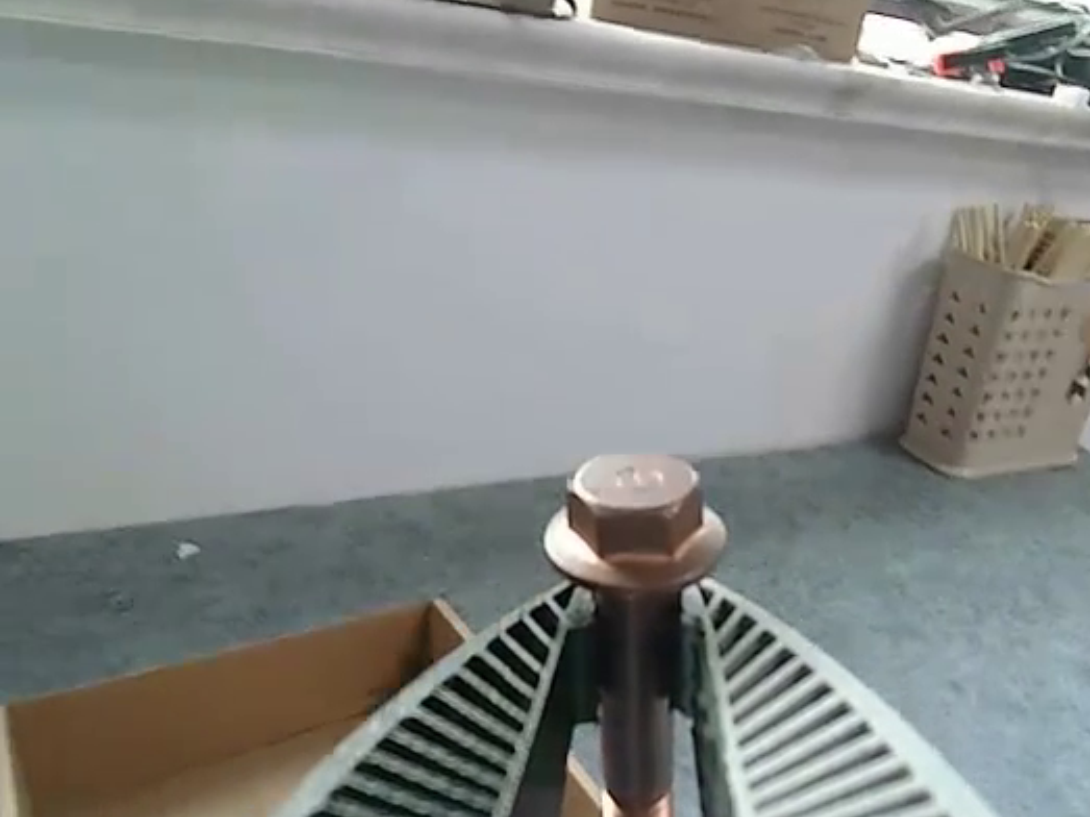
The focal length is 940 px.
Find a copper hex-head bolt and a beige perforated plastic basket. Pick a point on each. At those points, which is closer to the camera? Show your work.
Copper hex-head bolt: pixel (636, 536), depth ≈ 10.7 cm
Beige perforated plastic basket: pixel (1022, 349), depth ≈ 64.3 cm
Compare the depths: 10.7 < 64.3
Answer: copper hex-head bolt
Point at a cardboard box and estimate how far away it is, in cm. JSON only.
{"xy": [757, 1], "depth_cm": 52.9}
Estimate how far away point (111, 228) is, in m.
0.409
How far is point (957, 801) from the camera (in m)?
0.082
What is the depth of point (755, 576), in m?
0.522
